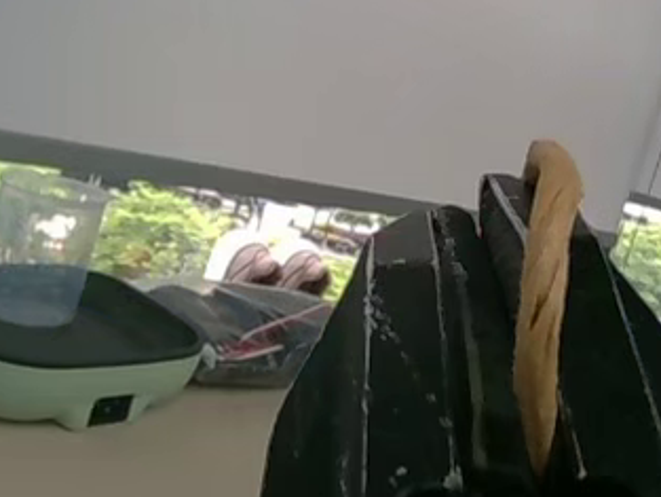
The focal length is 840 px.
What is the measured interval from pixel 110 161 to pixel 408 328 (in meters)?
0.85

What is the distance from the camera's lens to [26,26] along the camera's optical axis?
0.78m

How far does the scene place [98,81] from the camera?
84.6cm

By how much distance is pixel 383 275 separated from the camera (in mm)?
73

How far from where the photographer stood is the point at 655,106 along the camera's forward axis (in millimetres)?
1455

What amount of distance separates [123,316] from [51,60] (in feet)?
0.99

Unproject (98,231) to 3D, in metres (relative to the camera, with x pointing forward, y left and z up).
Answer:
(0.616, 0.166, 0.013)

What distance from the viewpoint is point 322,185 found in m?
1.07

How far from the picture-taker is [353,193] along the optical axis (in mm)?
1103

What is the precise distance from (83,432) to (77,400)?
0.02 m

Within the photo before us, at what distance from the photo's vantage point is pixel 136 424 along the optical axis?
0.57 meters

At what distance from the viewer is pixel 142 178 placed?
91.3cm

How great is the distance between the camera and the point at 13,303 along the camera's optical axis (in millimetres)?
588

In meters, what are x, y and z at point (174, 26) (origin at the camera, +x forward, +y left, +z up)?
(0.877, 0.164, 0.234)

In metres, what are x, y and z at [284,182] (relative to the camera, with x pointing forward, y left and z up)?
(1.036, 0.056, 0.082)
